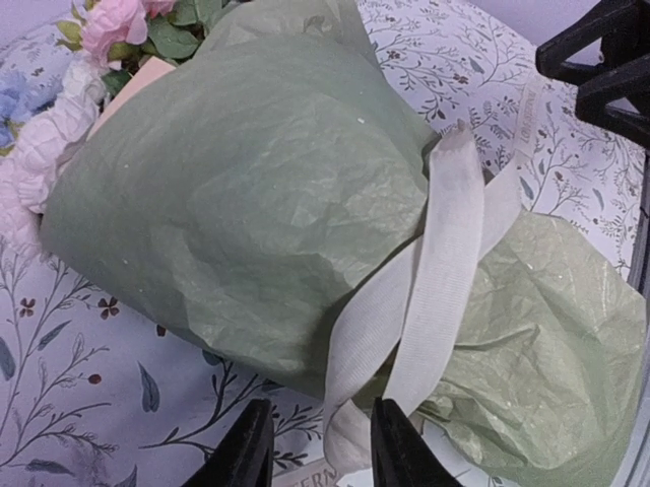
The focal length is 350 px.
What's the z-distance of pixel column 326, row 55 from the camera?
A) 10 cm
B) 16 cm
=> B)
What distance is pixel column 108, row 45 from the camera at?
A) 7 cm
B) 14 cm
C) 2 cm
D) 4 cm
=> B)
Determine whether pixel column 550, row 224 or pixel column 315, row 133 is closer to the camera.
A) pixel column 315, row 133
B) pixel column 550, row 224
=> A)
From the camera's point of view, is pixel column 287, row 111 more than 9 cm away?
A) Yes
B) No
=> A)
